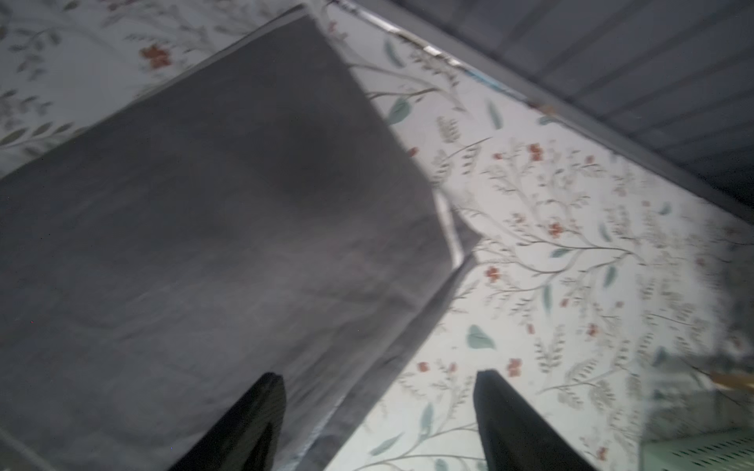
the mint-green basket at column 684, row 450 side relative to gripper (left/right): right
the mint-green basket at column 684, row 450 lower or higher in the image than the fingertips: lower
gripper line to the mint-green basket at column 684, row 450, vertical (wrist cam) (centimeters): 22.4 down
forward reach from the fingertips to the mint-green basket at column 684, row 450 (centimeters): 8.7
